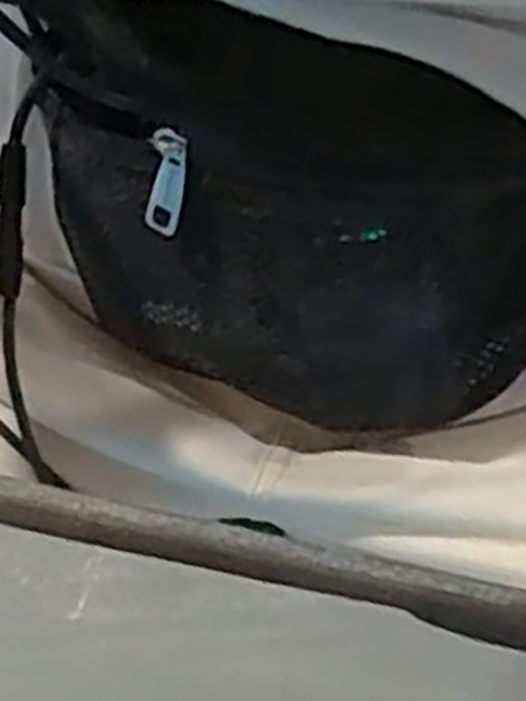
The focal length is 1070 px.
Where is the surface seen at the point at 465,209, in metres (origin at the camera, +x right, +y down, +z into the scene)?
(0.067, -0.047, 0.367)

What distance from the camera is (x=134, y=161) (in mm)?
370

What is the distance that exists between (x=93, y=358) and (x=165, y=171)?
0.387ft

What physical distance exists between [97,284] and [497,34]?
17.4 centimetres

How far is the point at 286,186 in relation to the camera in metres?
0.360

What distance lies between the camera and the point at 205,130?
1.168 ft

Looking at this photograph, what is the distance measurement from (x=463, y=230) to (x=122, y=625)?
237 millimetres

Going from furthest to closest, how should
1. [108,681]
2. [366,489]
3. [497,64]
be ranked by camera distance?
[366,489]
[497,64]
[108,681]

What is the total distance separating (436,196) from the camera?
359 mm

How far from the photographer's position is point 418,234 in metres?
0.366

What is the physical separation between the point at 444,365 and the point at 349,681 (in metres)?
0.245

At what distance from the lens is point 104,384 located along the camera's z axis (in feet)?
1.476

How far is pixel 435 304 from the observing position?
385 mm

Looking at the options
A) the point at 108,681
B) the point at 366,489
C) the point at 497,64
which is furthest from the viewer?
the point at 366,489

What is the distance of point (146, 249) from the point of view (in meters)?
0.388

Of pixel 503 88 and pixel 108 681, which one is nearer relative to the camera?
pixel 108 681

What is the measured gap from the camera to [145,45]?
0.361m

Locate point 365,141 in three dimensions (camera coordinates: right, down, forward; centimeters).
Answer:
(3.2, -6.6, 34.9)

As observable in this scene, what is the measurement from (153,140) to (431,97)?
90mm

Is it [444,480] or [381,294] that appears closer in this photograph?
[381,294]

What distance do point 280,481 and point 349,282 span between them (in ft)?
0.301

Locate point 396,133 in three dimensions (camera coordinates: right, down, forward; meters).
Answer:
(0.042, -0.068, 0.348)

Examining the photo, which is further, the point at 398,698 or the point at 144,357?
the point at 144,357
